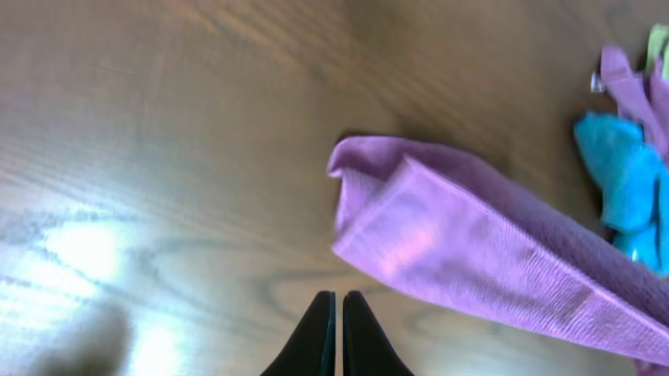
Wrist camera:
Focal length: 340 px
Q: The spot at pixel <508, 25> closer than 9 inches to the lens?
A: No.
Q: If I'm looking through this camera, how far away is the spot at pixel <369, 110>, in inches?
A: 14.4
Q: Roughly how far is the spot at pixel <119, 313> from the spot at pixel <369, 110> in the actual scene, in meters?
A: 0.311
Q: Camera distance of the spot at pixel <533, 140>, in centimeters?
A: 45.2
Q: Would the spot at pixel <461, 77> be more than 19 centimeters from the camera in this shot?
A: Yes.
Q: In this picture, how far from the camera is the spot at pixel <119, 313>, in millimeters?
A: 304
